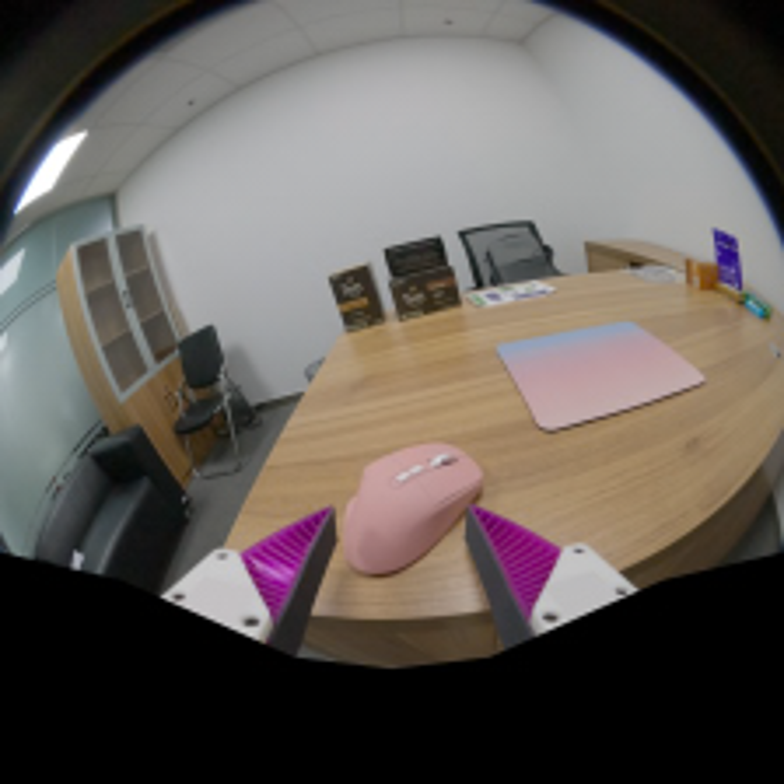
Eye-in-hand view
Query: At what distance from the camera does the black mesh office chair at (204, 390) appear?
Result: approximately 82.5 inches
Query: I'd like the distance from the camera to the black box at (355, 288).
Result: approximately 26.7 inches
